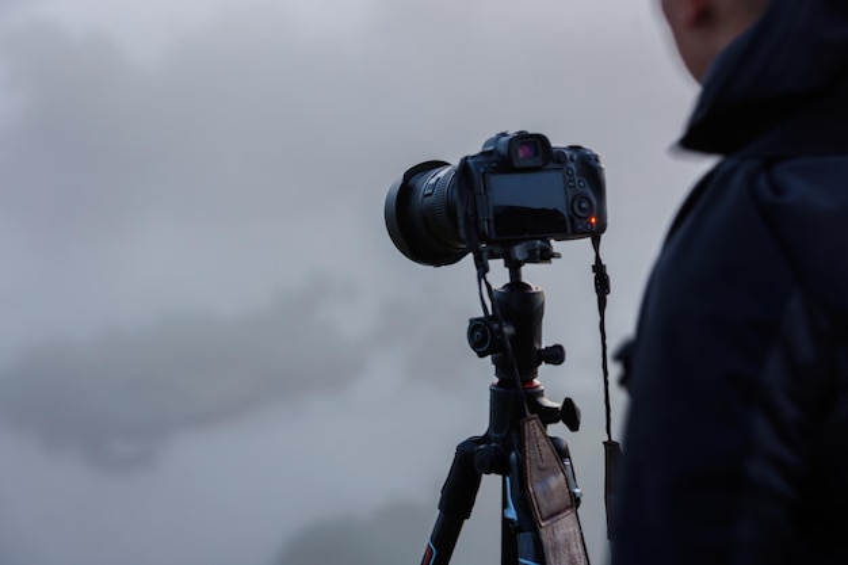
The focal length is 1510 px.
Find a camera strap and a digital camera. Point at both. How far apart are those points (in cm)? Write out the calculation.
Camera strap: pixel (606, 373), depth ≈ 110.1 cm
Digital camera: pixel (496, 199), depth ≈ 109.5 cm
Offset across the image ≈ 14.9 cm
Depth offset = 110.1 − 109.5 = 0.6 cm
Total distance = √(offset across the image² + depth offset²) = √(14.9² + 0.6²) = 14.9 cm
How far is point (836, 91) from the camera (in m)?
0.674
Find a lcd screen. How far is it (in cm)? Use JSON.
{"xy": [528, 203], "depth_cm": 110.8}
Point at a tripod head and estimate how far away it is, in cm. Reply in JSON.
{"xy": [522, 335], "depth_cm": 113.7}
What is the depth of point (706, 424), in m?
0.658
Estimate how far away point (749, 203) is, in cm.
66.5
